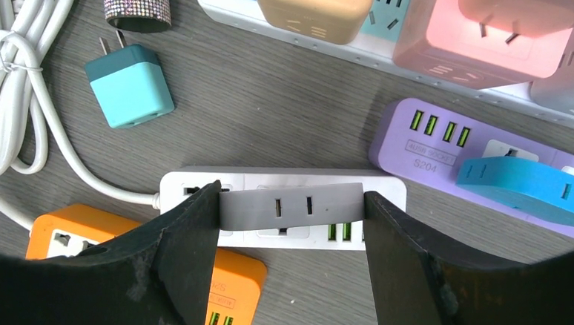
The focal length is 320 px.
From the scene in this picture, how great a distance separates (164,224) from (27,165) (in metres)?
0.215

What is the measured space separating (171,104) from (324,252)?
6.01 inches

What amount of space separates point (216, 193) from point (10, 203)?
0.641ft

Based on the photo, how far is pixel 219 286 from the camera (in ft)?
0.696

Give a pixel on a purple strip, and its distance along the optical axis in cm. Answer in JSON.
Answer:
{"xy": [429, 140], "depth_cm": 19.4}

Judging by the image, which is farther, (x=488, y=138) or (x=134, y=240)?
(x=488, y=138)

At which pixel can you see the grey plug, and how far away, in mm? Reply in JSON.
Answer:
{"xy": [291, 206], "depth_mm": 131}

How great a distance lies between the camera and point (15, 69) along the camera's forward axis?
211mm

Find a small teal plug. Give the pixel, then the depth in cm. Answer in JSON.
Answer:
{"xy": [128, 84], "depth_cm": 20.8}

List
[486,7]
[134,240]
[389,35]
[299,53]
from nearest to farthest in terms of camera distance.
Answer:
[134,240] < [486,7] < [389,35] < [299,53]

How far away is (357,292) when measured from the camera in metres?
0.239

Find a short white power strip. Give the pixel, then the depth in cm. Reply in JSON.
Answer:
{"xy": [302, 177], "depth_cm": 20.3}

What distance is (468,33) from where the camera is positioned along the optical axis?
5.20 inches

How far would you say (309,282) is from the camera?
0.241 metres

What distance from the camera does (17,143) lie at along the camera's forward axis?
0.225 meters

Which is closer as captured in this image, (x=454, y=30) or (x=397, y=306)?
(x=397, y=306)

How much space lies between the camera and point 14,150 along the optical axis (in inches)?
8.86

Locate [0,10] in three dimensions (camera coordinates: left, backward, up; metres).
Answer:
(0.179, -0.206, 0.095)

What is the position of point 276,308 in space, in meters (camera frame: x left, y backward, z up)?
(0.007, -0.245, -0.111)

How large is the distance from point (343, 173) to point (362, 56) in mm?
76

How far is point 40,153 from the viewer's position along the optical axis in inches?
9.28
